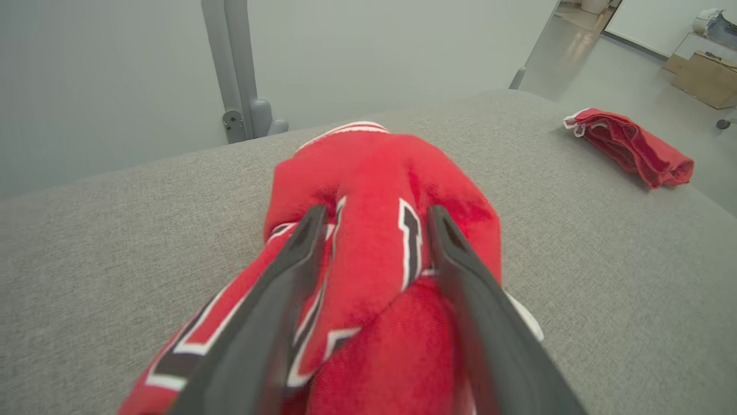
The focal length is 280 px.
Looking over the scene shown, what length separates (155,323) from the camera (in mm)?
151

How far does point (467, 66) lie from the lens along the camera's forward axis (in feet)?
2.813

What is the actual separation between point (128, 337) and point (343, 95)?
2.067 ft

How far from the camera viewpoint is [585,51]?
258.3 centimetres

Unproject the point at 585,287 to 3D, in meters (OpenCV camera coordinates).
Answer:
(0.170, 0.069, 0.215)

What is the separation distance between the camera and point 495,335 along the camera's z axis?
2.48 inches

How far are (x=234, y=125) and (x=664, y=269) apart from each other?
2.182ft

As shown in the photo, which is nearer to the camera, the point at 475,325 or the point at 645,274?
the point at 475,325

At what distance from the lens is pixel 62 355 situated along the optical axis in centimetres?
13.2

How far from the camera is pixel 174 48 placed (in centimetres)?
42.6

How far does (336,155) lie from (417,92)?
30.38 inches

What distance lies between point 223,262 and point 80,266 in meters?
0.086

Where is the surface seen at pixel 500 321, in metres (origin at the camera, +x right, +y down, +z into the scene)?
(0.031, 0.029, 0.065)

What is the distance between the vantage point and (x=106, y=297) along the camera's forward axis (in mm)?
156

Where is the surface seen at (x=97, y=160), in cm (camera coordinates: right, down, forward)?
(-46.0, -6.5, 45.9)

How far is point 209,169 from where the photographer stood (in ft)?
0.818

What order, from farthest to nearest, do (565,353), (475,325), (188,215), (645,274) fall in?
(645,274) → (188,215) → (565,353) → (475,325)

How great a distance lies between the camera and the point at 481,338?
0.212ft

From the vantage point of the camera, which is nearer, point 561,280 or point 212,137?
point 561,280

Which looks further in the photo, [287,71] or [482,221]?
[287,71]

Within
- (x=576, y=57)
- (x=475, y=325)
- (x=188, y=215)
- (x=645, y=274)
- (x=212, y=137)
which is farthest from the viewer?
(x=576, y=57)

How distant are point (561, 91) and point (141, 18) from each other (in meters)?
2.169

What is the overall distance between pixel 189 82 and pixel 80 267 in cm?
40.5
